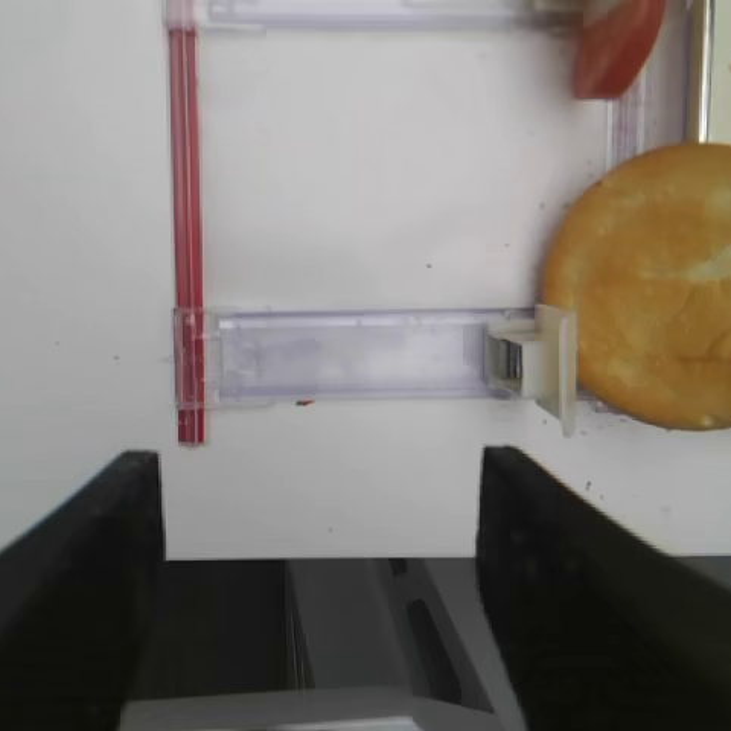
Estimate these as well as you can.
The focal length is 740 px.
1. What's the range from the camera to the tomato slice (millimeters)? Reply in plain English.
From the lens, the tomato slice is about 235 mm away.
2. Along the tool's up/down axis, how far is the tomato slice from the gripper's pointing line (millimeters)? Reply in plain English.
Seen from the wrist camera, the tomato slice sits off the gripper axis vertically, at 72 mm up.
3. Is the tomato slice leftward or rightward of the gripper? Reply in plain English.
From the hand's current position, the tomato slice is to the right.
